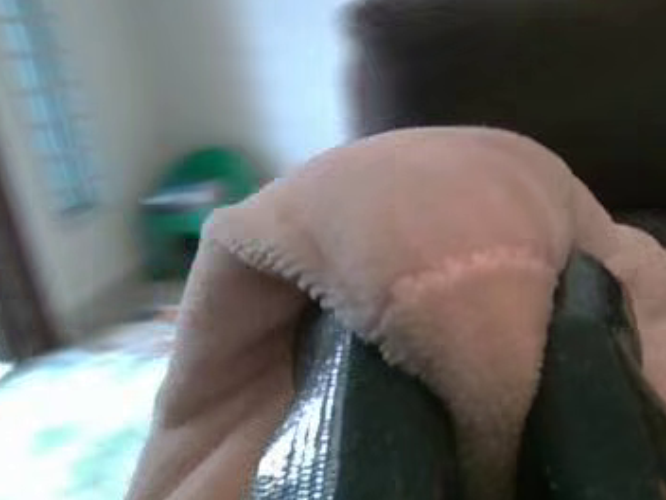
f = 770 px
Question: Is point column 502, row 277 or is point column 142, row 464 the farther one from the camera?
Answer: point column 142, row 464

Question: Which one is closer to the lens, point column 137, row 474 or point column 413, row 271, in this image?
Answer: point column 413, row 271

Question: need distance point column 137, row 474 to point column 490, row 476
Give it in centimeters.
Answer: 6.1

